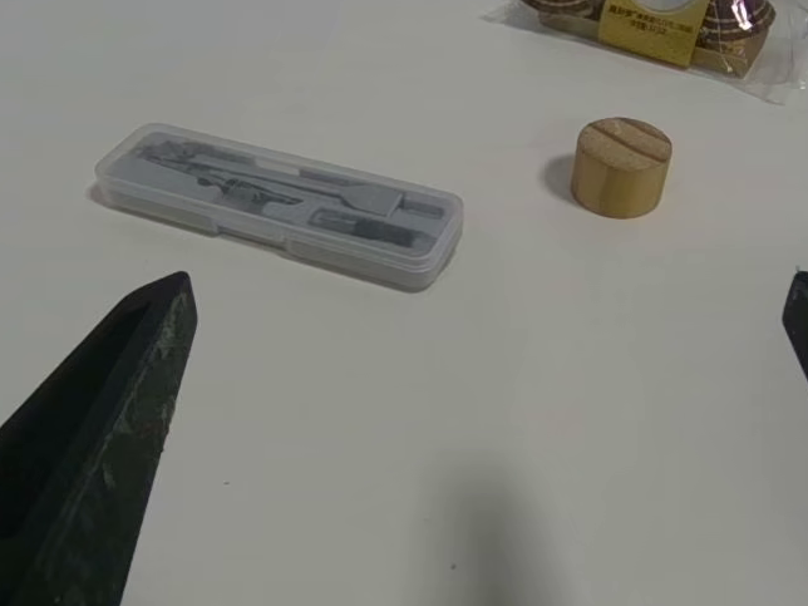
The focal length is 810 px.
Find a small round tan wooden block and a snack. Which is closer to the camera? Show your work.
Small round tan wooden block: at (621, 151), depth ≈ 27.1 cm
Snack: at (694, 16), depth ≈ 33.6 cm
Depths: 27.1 < 33.6
Answer: small round tan wooden block
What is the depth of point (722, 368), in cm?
23.3
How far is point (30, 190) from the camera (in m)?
0.296
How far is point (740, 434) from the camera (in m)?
0.217
